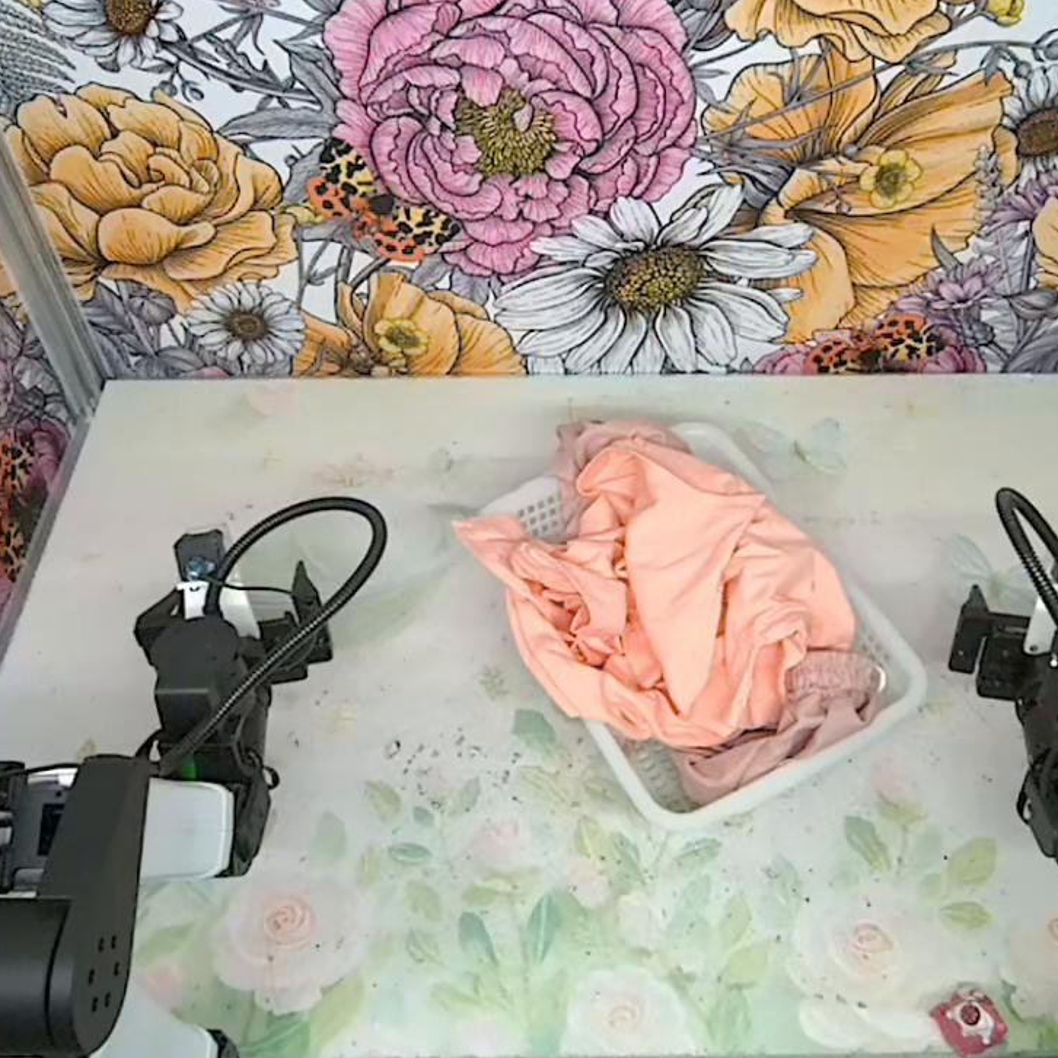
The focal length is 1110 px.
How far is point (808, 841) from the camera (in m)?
0.908
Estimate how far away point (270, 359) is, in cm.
126.1
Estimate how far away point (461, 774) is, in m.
0.943
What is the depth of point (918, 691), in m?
0.881
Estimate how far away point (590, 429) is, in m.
0.994
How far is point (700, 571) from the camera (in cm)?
90.4
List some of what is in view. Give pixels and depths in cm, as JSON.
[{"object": "small red white card", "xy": [969, 1022], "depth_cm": 76.4}]
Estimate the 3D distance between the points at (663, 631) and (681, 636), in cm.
1.4
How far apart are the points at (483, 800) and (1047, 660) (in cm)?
45.9
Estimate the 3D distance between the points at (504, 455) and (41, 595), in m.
0.474
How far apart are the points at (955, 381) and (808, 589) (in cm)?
48.0
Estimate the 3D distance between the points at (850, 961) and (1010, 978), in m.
0.121
